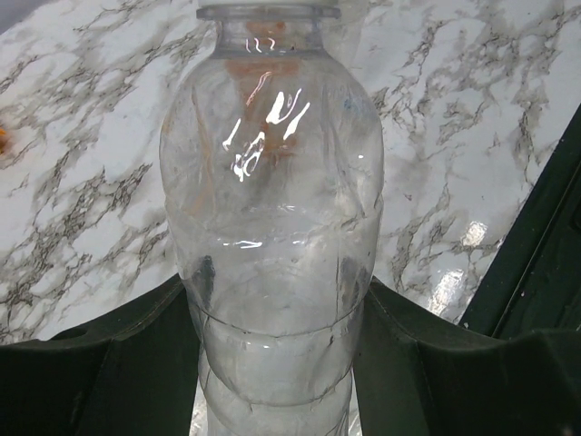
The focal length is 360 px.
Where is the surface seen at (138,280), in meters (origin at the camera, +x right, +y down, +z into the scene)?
(-0.162, 0.061, 0.371)

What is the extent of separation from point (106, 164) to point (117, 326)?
0.397 metres

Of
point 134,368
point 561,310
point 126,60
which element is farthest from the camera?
point 126,60

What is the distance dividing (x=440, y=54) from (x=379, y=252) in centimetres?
29.2

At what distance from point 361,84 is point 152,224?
1.013 ft

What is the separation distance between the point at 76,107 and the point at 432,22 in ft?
1.614

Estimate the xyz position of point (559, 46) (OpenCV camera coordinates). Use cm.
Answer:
(35.7, -23.5, 47.1)

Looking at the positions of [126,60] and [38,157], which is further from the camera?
[126,60]

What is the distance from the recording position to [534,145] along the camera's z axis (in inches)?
16.48

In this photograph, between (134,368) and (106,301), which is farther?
(106,301)

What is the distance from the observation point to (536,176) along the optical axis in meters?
0.404

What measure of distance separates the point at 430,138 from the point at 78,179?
0.420 m

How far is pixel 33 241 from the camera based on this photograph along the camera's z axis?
0.389 m

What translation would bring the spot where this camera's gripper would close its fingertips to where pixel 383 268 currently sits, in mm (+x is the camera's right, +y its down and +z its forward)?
(101, 29, 221)

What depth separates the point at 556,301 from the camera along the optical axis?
14.00 inches

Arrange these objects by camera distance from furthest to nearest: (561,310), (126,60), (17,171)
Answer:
(126,60) → (17,171) → (561,310)

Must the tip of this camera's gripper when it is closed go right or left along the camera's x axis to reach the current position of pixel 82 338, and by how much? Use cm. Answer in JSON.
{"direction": "left", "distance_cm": 3.6}

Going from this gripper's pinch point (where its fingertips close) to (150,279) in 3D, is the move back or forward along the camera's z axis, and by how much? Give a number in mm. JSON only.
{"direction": "forward", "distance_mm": 222}

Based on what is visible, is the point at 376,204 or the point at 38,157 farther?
the point at 38,157

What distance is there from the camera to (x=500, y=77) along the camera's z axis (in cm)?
45.5

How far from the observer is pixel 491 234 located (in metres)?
0.381

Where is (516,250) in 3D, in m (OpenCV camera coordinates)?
(0.239, 0.030, 0.376)

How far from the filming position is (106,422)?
0.221ft

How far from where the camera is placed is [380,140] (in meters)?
0.424

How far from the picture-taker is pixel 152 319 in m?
0.085

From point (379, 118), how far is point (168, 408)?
40.8 cm

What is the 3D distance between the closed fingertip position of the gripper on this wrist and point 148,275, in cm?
26.9
